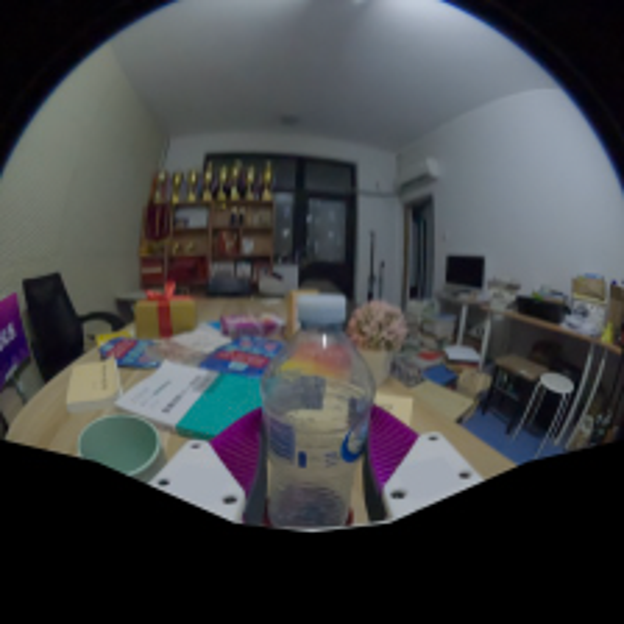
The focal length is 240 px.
What distance is the surface at (282, 151) from the camera at? 3.04 meters from the camera.
How far back from the lens is the surface at (137, 238)? 2.40 meters from the camera.
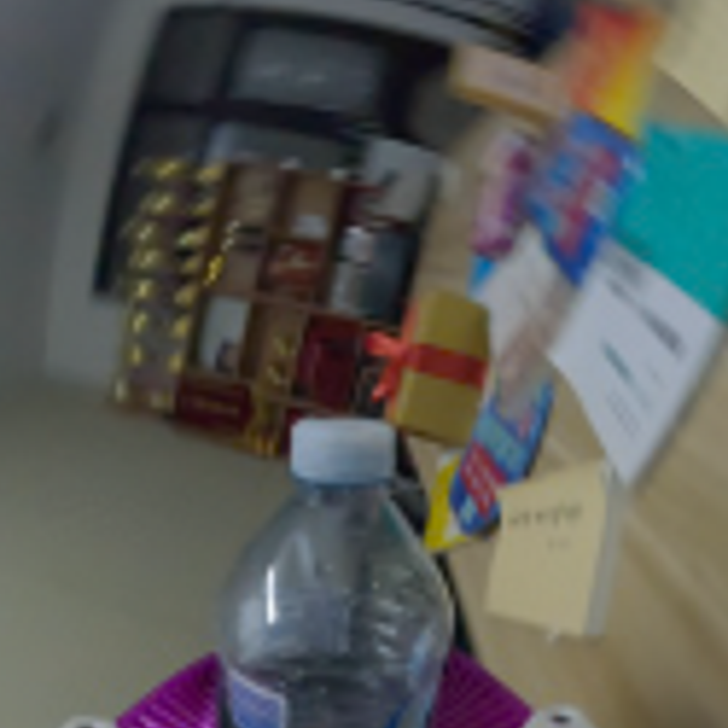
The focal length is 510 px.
What distance is the smooth pale table at (713, 591) from the camera at? 0.22 meters from the camera.
How far back from the lens is the surface at (422, 119)? 2.63 meters from the camera.
